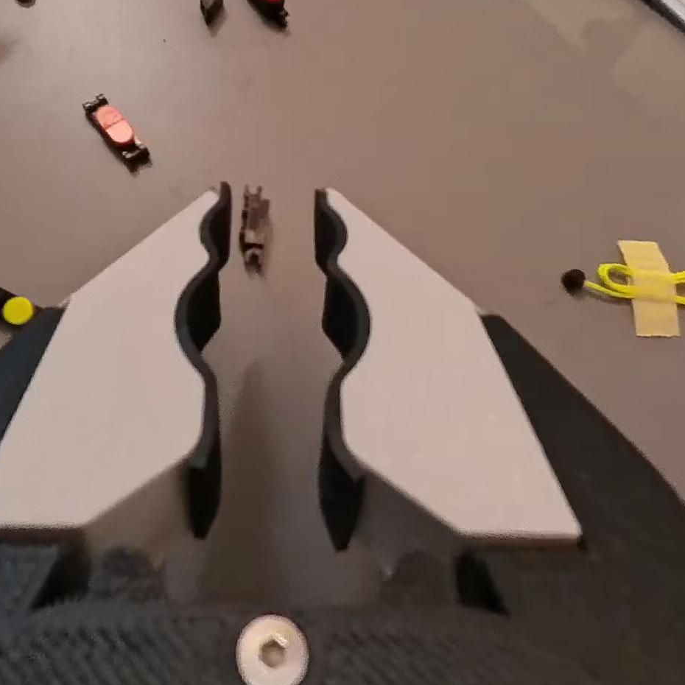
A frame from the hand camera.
How far apart are the small red-topped black sub-assembly near column 116, row 131 and point column 508, row 431 in real space, point to point?
A: 3.8 inches B: 6.3 inches
B: 6.3 inches
How far apart are point column 334, row 46 and point column 485, row 292 in real space, point to point?
A: 7.5 inches B: 1.4 inches C: 2.4 inches D: 4.3 inches
D: 4.3 inches
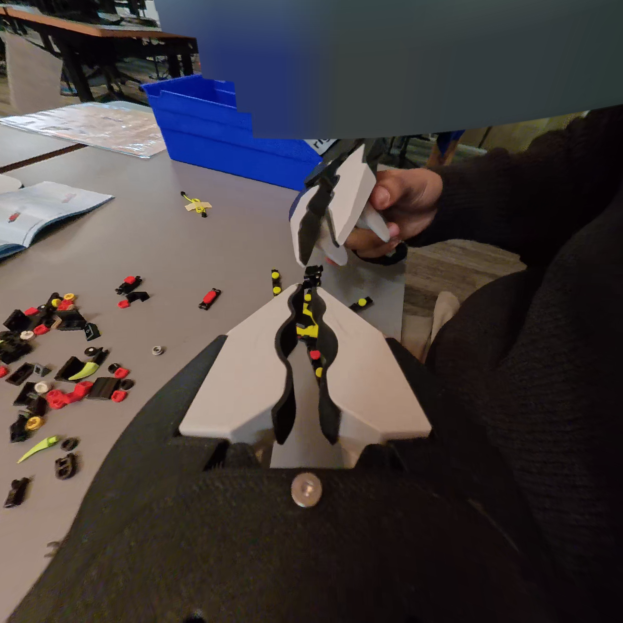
How far apart are point column 0, row 364 and the grey table near column 175, row 256 in real space, point to point?
A: 2.1 inches B: 1.2 inches C: 6.6 inches D: 3.7 inches
C: 6.6 inches
How far apart are point column 466, row 155 and point column 139, row 210 in real space, point to point?
A: 163.1 inches B: 78.2 inches C: 340.1 inches
A: 163.1 inches
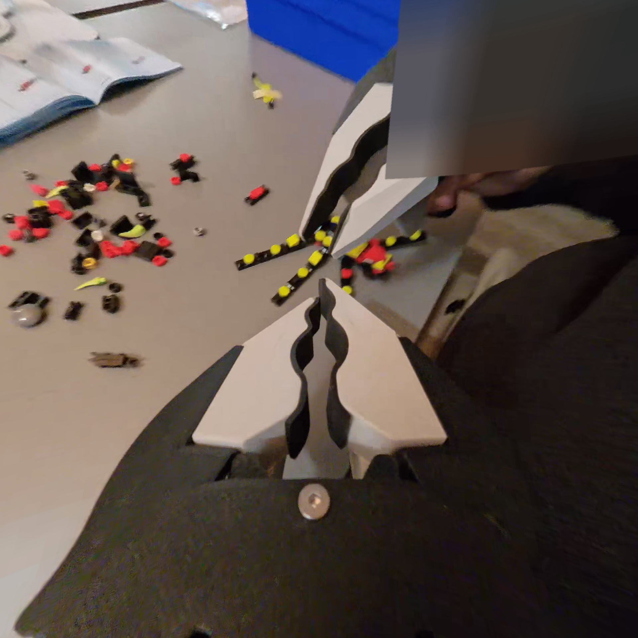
How far apart are the open instruction booklet near column 69, row 76 and point column 450, row 551 in real space, point to point?
A: 42.4 inches B: 62.9 inches C: 28.5 inches D: 19.2 inches
D: 19.2 inches
How far apart are point column 267, row 241 and point column 223, row 29 in real space, point to point?
A: 16.8 inches B: 34.0 inches
A: 16.8 inches
